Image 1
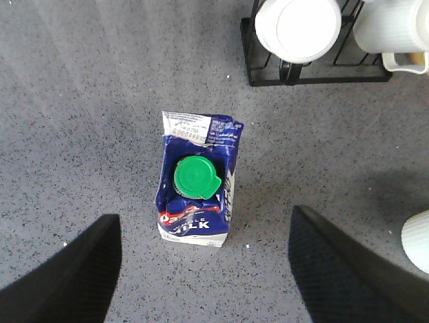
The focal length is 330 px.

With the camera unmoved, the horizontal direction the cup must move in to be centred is left.
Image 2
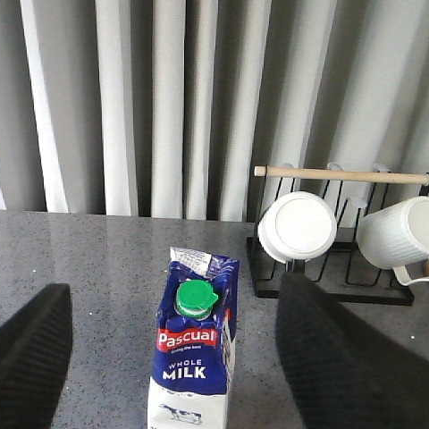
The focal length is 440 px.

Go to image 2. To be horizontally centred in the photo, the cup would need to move left.
